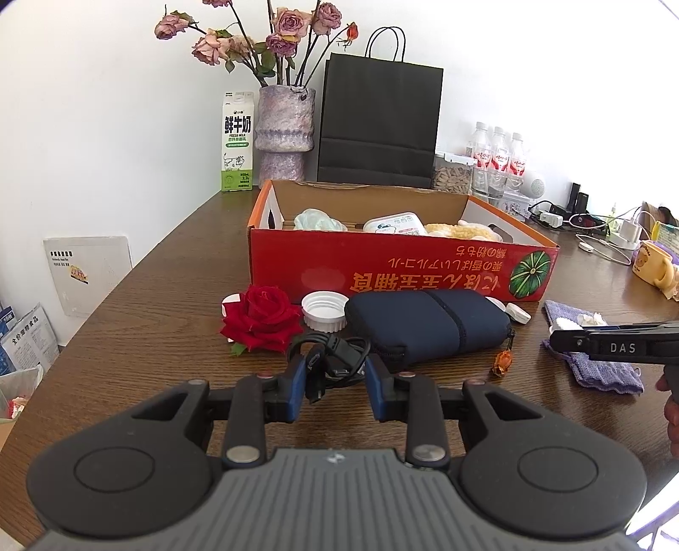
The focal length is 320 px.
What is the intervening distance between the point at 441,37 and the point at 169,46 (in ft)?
2.31

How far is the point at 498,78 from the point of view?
646 mm

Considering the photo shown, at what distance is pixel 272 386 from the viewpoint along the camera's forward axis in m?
0.10

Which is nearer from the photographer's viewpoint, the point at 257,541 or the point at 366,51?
the point at 257,541

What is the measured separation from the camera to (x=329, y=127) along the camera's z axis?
61.7 cm

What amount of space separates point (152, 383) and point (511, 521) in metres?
0.22

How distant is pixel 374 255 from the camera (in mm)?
265

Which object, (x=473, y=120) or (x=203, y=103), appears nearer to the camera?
(x=203, y=103)

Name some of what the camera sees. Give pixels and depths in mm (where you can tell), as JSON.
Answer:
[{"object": "coiled black cable", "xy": [335, 348]}, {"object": "white lidded tub", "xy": [395, 223], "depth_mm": 321}, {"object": "open white lid", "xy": [325, 310], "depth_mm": 253}, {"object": "red rose", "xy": [261, 318], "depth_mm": 216}]

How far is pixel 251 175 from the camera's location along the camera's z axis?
2.225 feet

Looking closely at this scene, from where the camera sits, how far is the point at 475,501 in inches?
1.70

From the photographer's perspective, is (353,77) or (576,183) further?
(576,183)

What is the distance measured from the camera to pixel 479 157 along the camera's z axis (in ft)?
2.31

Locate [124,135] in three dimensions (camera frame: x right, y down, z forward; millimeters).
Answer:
(-591, -412, 665)

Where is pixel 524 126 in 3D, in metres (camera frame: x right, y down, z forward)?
(0.537, -0.452, 0.710)

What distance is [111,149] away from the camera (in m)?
0.68

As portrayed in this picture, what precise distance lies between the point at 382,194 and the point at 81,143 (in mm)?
903

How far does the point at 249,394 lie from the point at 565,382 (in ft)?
0.84
